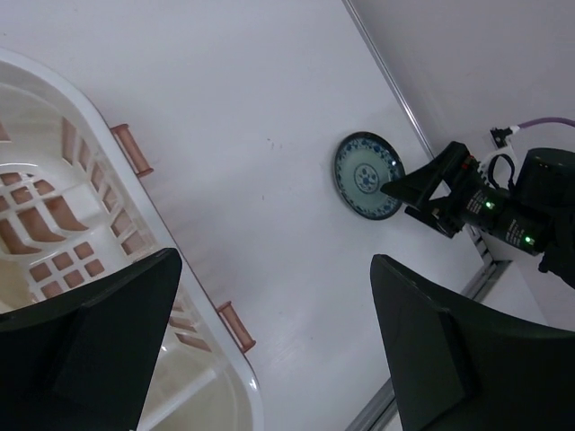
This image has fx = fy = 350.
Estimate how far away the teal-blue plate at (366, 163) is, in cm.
61.5
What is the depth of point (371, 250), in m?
0.577
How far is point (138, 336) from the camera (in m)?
0.112
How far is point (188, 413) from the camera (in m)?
0.346
